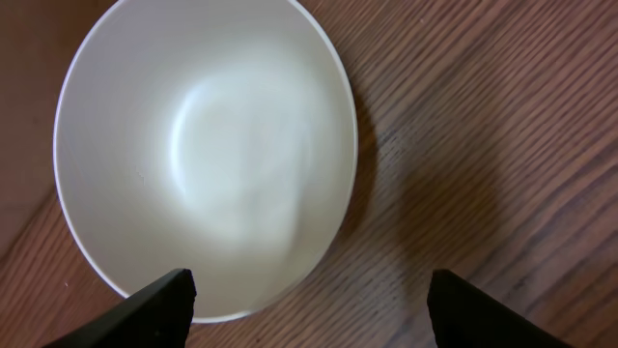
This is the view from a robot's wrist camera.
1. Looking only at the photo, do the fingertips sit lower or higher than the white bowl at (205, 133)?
lower
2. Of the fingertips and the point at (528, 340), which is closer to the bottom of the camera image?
the point at (528, 340)
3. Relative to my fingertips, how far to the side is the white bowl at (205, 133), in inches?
2.8 inches to the left
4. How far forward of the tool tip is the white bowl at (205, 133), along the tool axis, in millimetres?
138 millimetres
